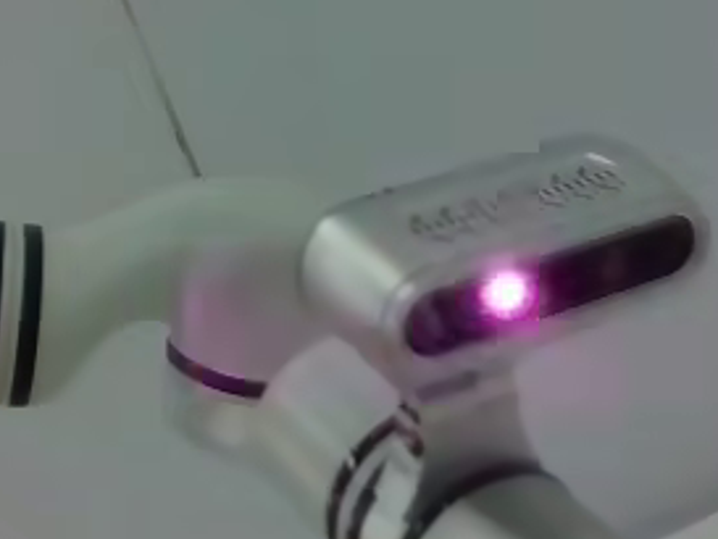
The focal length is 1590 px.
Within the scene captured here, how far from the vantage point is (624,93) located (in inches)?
36.47

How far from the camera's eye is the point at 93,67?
85.7 cm

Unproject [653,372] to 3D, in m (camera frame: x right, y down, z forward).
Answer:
(0.175, 0.061, 0.940)

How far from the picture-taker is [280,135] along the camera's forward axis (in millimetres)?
884

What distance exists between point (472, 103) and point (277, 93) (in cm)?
11.3

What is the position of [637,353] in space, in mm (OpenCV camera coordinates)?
(165, 50, 938)

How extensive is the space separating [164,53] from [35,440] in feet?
0.723

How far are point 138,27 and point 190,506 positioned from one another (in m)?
0.264

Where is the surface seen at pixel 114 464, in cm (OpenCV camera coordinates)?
(-13.4, 10.7, 87.4)

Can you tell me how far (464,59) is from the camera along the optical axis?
90.5 cm

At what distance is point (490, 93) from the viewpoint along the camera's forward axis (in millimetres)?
910

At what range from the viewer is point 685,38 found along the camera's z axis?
930 millimetres

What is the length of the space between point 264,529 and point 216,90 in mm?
247

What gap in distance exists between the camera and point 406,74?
89.8 centimetres

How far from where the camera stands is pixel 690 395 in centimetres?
94.5

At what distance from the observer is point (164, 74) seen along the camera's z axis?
2.842ft
